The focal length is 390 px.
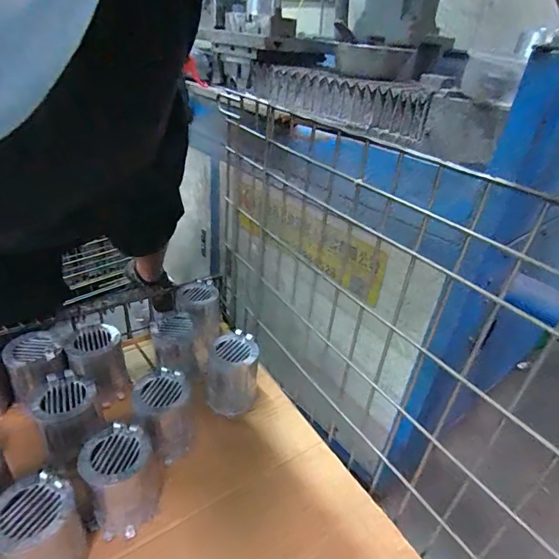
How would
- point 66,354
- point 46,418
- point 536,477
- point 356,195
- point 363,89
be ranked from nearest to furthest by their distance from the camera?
point 536,477
point 356,195
point 46,418
point 66,354
point 363,89

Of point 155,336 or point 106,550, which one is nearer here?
point 106,550

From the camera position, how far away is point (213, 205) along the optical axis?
1068 mm

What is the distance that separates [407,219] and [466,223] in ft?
0.22

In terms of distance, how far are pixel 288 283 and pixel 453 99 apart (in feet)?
1.42

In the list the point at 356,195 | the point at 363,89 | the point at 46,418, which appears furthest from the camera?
the point at 363,89

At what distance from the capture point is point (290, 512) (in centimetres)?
57.4

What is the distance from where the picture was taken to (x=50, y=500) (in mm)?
457

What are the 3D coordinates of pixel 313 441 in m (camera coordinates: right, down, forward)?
(0.057, 0.274, 0.665)

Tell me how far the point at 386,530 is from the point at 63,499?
41.9 cm

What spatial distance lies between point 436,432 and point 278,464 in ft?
0.92

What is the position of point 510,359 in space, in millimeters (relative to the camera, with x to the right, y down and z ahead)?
(219, 75, 374)

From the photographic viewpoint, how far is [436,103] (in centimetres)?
70.9

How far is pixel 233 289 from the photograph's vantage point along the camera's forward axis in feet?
2.82

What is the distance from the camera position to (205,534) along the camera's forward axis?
53.6 cm

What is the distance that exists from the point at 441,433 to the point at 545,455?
0.11 meters

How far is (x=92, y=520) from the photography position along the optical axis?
20.80 inches

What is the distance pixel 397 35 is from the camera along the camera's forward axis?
113.7 cm

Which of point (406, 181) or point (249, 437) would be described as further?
point (249, 437)

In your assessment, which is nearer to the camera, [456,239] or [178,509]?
[456,239]

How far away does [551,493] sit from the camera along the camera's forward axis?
36.9cm

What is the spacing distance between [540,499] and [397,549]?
23.0 cm

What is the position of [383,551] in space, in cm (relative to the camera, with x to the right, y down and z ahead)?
(13.8, 36.2, 52.5)
